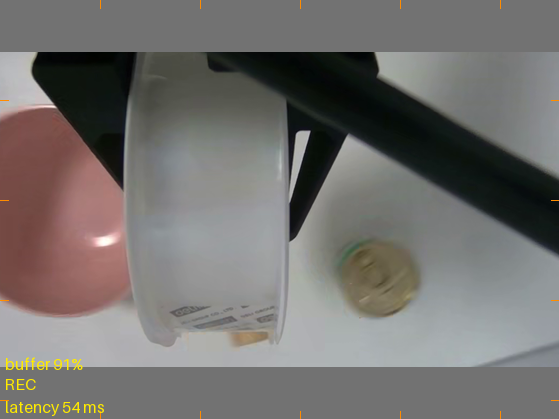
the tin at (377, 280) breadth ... 7cm.
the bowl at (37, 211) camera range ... 29cm.
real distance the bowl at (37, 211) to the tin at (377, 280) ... 30cm.
